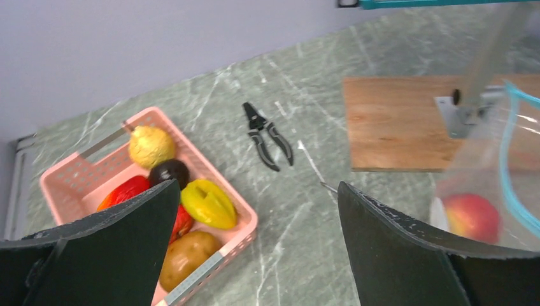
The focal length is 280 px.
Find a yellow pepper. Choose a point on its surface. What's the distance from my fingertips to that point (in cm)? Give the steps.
Where the fingertips would meet: at (258, 187), depth ≈ 14.9 cm
Yellow pepper: at (207, 203), depth ≈ 40.5 cm
Forward = object depth - fingertip depth = 40.5 - 14.9 = 25.6 cm
Right of the fingertips ≈ -8.5 cm
Down from the fingertips ≈ 5.5 cm
Straight-line distance = √(forward² + right² + down²) = √(25.6² + (-8.5)² + 5.5²) = 27.5 cm
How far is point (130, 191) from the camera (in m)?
0.425
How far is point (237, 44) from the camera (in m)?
0.623
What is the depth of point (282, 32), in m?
0.642
